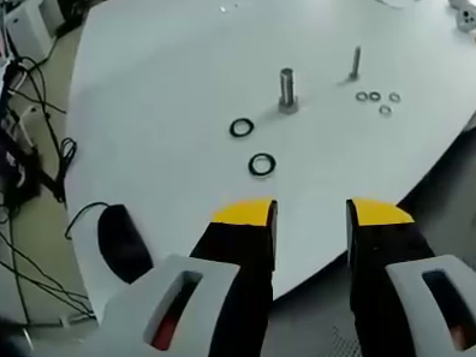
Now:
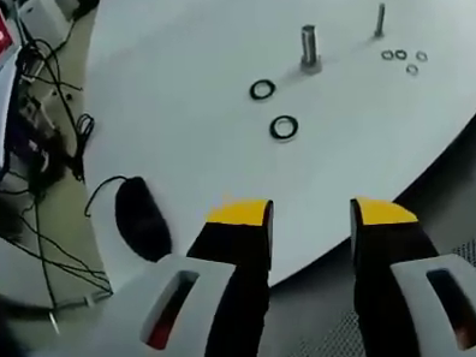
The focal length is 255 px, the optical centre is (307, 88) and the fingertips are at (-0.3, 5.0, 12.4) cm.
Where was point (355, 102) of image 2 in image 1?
[330, 142]
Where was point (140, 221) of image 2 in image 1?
[122, 247]
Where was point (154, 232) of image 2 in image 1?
[136, 259]
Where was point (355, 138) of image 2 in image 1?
[330, 176]
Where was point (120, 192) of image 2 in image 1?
[102, 218]
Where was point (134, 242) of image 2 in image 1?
[116, 267]
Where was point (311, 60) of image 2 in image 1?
[289, 102]
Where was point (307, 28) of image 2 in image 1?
[285, 71]
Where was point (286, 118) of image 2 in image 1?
[264, 156]
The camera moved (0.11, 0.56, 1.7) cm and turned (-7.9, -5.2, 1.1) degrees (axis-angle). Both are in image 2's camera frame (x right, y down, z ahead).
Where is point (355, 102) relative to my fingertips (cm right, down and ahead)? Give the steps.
Match in image 1: (330, 142)
Lens distortion: small
Without the rotation = (330, 142) rotated by (7.9, 5.2, -1.1) degrees = (354, 106)
Disparity in y = 106 - 102 = 4 px, too small to triangulate
Depth by eye ≈ 31.8 cm
Right of the camera = (x - centre x) · depth / focal length = (355 - 307) · 31.8 / 255 = 6.0 cm
Down from the camera = (y - centre y) · depth / focal length = (102 - 88) · 31.8 / 255 = 1.7 cm
Offset = (right, down, depth) - fingertips = (6.0, 1.7, 31.8) - (-0.3, 5.0, 12.4) = (6.3, -3.3, 19.4) cm
Between the fingers? no
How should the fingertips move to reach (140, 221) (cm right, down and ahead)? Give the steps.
Match in image 1: (122, 247)
Lens distortion: too large to triangulate
Depth by eye ≈ 21.4 cm
Right of the camera ≈ -19.0 cm
Down from the camera ≈ 15.1 cm
Offset = (right, down, depth) - fingertips = (-19.0, 15.1, 21.4) - (-0.3, 5.0, 12.4) = (-18.7, 10.1, 9.0) cm
Between the fingers? no
